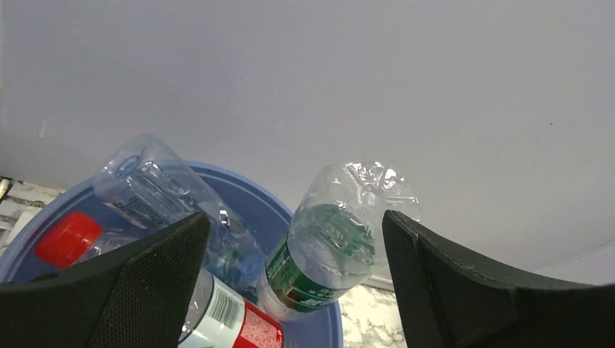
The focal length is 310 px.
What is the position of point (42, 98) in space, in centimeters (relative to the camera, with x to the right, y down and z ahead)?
(-30.0, -8.9, 34.9)

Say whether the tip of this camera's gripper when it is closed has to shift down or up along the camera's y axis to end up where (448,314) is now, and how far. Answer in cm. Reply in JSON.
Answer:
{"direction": "down", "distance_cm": 1.7}

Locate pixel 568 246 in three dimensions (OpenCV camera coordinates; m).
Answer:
(0.653, 0.174, 0.787)

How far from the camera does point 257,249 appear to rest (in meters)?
0.319

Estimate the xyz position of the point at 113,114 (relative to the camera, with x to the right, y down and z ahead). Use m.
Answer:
(-0.236, -0.076, 0.373)

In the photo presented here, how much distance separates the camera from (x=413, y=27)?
1.033 ft

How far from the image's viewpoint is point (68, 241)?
7.12 inches

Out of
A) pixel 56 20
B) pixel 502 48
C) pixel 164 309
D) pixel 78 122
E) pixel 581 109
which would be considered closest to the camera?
pixel 164 309

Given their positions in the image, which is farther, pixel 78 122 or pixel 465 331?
pixel 78 122

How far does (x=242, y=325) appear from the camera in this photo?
0.781ft

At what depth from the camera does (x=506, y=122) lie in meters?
0.417

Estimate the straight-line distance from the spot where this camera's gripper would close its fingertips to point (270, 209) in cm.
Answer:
18.0

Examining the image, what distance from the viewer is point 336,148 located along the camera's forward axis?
17.54 inches

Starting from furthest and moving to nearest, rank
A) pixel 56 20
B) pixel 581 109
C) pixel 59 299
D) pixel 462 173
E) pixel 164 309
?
1. pixel 462 173
2. pixel 581 109
3. pixel 56 20
4. pixel 164 309
5. pixel 59 299

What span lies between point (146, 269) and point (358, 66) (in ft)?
1.019

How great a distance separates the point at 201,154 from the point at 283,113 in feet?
0.440

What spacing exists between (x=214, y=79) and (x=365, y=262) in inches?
10.64

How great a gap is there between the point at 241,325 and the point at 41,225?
0.145 metres

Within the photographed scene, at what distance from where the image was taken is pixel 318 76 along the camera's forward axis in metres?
0.353

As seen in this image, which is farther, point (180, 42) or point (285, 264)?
point (180, 42)

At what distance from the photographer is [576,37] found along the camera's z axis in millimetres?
331

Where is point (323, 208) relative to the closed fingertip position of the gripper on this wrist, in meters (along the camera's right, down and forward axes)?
(0.014, -0.002, 0.018)

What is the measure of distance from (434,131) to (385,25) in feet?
0.568

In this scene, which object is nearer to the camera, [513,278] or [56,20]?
[513,278]

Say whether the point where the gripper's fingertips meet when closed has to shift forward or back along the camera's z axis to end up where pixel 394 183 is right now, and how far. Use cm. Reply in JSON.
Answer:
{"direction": "forward", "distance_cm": 2.6}

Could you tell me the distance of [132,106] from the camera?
36.7cm

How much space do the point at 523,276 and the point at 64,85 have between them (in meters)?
0.433
